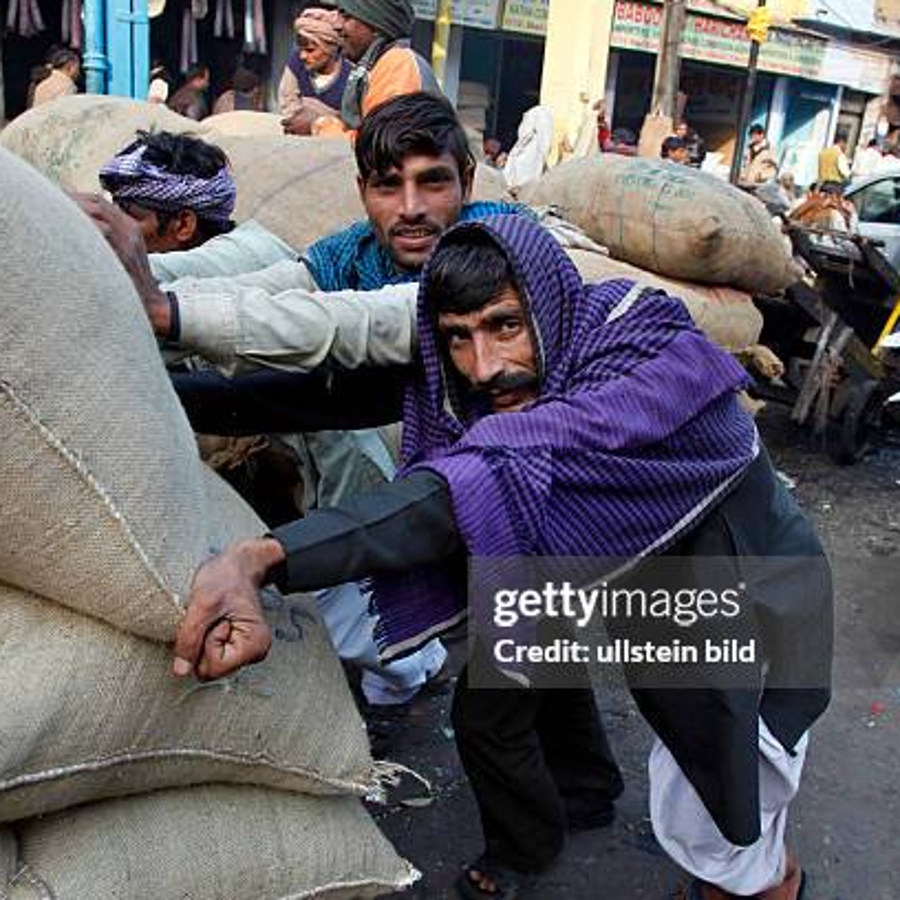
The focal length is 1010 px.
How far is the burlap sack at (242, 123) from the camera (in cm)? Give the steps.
Edge pixels: (200, 123), (281, 123)
Actual size ≈ 34.9 cm
Size in the image = 281 - 200 = 81 px
Distance = focal length * actual size / size in the image = 1010 * 34.9 / 81 = 435.2 cm
